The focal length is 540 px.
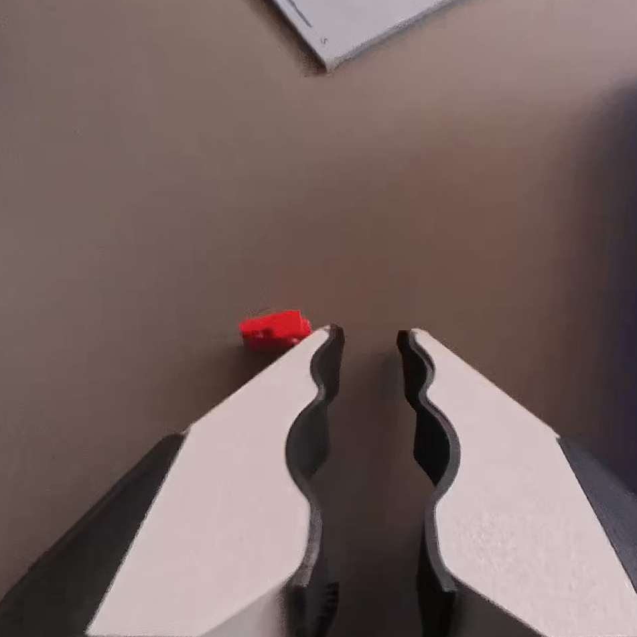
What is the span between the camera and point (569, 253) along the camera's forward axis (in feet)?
0.547

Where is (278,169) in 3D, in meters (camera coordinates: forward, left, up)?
(0.177, 0.010, 0.045)

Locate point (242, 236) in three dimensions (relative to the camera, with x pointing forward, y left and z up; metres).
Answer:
(0.170, 0.021, 0.023)

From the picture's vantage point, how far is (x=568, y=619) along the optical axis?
0.195 ft

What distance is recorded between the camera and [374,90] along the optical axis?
0.187 metres

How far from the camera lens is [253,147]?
0.590ft

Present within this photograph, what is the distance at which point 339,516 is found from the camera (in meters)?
0.141

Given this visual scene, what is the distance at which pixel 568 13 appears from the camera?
0.647 ft

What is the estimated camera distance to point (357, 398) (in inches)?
5.99

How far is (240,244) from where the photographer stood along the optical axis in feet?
0.554

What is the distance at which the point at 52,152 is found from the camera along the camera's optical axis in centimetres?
17.9

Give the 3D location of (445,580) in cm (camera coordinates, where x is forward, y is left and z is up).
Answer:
(6.6, -1.7, -3.5)
